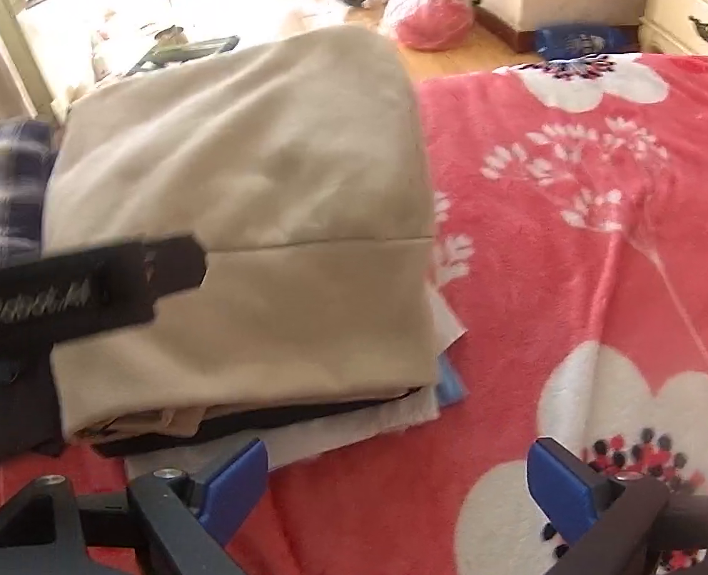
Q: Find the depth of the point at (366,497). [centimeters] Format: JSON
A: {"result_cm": 28.0}
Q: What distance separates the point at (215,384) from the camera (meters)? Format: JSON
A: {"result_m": 0.248}
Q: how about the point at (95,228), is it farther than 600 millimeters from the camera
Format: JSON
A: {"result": false}
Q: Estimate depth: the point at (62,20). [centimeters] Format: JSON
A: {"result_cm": 161.7}
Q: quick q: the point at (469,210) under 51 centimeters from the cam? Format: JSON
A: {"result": true}
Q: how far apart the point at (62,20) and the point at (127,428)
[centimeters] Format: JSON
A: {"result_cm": 200.9}
